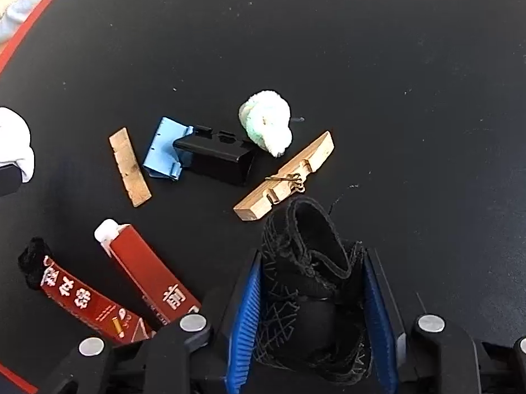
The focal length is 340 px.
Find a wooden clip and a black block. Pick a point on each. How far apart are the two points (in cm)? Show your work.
Wooden clip: at (287, 179), depth ≈ 15.6 cm
Black block: at (217, 160), depth ≈ 16.4 cm
Gap in the image plane ≈ 3.6 cm
Depth gap = 16.4 − 15.6 = 0.8 cm
Distance = √(gap in the image plane² + depth gap²) = √(3.6² + 0.8²) = 3.7 cm
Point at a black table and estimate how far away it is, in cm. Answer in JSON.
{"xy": [421, 48], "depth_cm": 20.2}
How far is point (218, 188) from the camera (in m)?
0.172
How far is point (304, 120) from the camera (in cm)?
18.5
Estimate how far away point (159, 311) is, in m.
0.131
